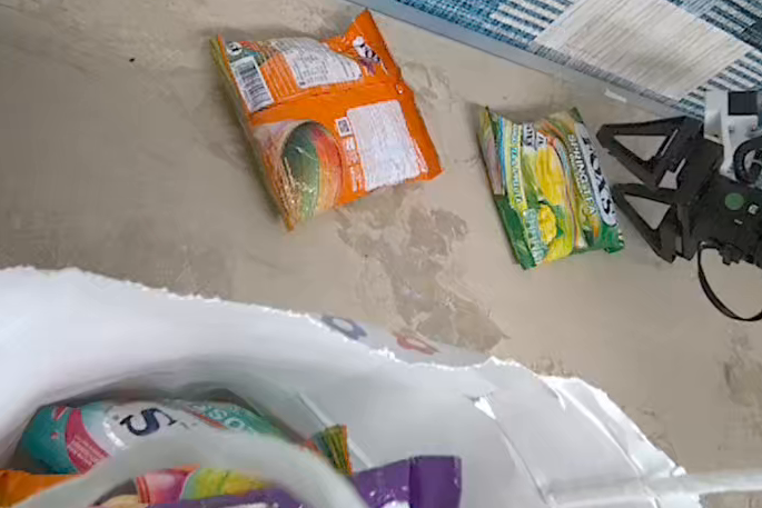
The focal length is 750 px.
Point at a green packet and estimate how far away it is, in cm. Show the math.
Pixel: (536, 157)
Endpoints: (531, 121), (568, 255)
Span in the image = sqrt((568 - 531)^2 + (255 - 121)^2) = 139 px
Physical span: about 11.6 cm
Distance from the camera = focal length * physical span / span in the image = 750 * 11.6 / 139 = 62.6 cm
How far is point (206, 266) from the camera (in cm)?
46.7
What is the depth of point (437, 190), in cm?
61.4
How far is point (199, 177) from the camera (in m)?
0.488
